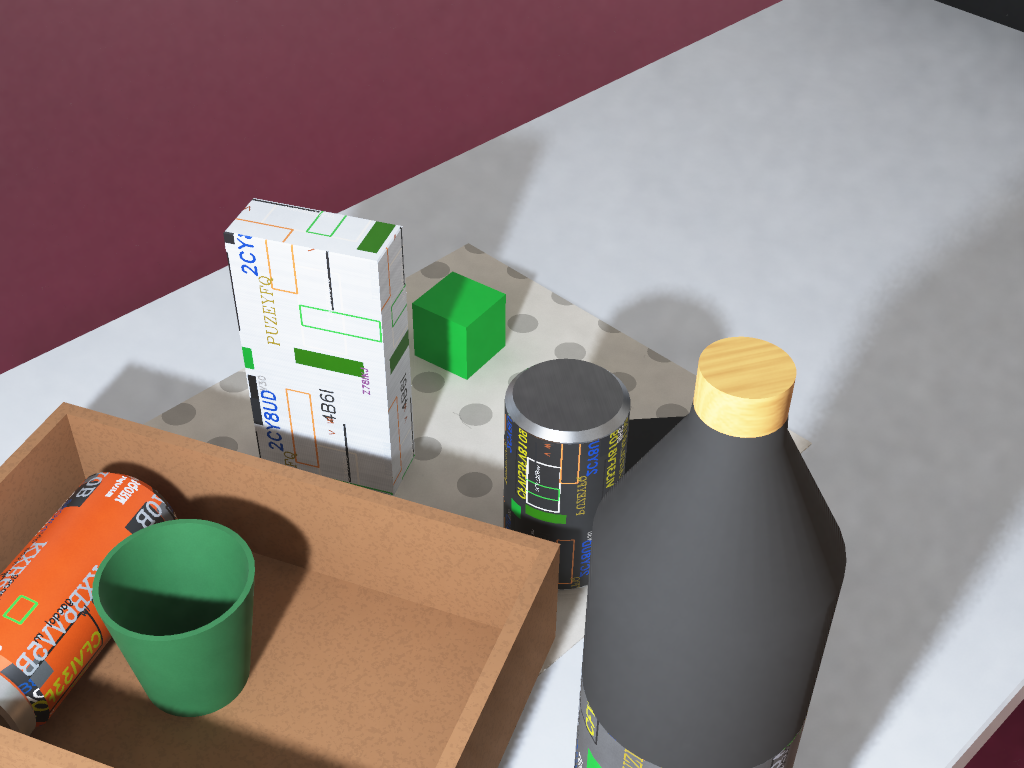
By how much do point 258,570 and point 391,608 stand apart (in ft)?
0.270

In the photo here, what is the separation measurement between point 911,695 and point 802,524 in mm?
312

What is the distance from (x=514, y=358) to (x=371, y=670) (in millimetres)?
275

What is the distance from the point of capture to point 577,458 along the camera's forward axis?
25.85 inches

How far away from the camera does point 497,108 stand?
2.842 m

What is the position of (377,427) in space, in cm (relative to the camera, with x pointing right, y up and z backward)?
(-7.8, -2.5, -74.9)

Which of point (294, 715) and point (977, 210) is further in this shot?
point (977, 210)

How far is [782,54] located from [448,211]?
41.9 centimetres

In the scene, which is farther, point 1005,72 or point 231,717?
point 1005,72

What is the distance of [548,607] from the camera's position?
2.184 ft

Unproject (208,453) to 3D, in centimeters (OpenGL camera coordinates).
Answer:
(-16.6, -3.8, -70.2)

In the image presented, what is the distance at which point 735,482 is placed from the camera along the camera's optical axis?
40.3 centimetres

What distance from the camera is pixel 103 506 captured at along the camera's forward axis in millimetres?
682

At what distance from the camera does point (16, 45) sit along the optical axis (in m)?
3.049

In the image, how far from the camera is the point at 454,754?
561mm

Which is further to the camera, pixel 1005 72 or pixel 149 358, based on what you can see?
pixel 1005 72

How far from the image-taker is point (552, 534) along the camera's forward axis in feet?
2.278

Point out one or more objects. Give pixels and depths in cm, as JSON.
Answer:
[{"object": "box", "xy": [325, 341], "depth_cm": 71.8}, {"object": "bottle", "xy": [710, 583], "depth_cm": 41.1}]
